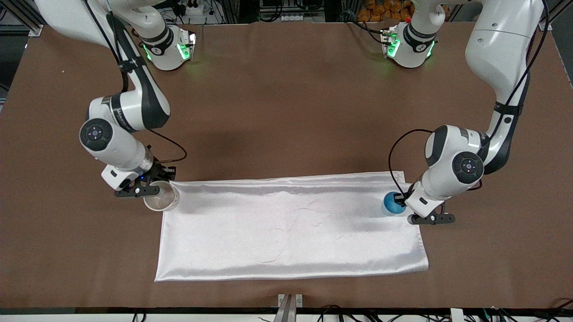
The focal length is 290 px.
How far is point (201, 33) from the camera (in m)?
1.338
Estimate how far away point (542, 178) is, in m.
1.082
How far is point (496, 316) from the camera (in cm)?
93.8
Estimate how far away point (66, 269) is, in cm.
100.5
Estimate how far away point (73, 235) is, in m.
1.043
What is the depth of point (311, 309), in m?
0.947
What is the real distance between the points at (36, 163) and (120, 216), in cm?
42.5
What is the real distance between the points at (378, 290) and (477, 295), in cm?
31.2
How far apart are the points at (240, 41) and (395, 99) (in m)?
0.717
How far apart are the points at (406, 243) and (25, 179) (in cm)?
141.8
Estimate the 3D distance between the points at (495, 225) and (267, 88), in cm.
98.2
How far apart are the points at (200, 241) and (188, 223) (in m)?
0.077
